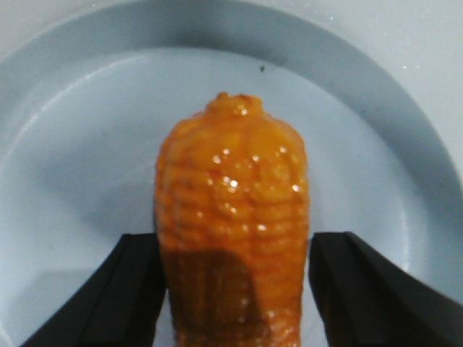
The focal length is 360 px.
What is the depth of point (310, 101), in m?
0.126
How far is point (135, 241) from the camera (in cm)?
10.6
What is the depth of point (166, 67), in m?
0.121
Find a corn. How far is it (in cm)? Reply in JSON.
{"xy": [232, 186], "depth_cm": 9.0}
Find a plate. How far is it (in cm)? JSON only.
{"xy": [95, 90], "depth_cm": 12.1}
